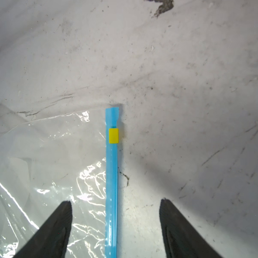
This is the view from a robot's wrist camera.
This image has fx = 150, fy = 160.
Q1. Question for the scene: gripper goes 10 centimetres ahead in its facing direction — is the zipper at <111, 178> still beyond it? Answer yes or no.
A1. No

